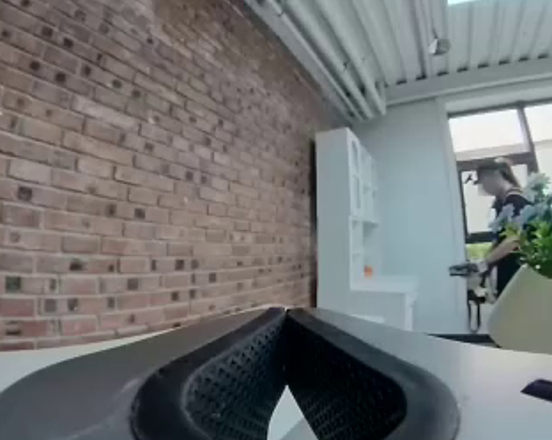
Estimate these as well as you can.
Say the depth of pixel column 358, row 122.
113.7 inches, roughly.
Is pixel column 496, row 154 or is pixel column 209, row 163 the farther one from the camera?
Probably pixel column 496, row 154.
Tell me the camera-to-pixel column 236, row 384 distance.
It's 3.4 inches away.
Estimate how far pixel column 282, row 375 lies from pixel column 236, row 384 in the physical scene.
~1.2 inches
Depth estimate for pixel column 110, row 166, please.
The depth is 29.7 inches.
